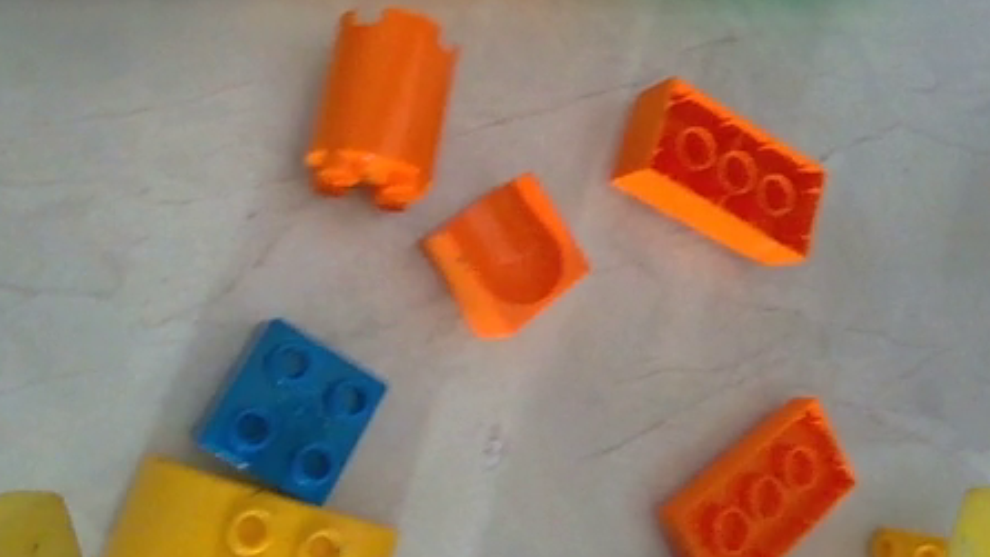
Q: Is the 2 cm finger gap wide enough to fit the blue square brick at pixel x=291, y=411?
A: no
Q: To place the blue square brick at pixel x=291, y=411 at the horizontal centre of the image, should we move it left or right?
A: right
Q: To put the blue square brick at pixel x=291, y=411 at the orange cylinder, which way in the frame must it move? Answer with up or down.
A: up
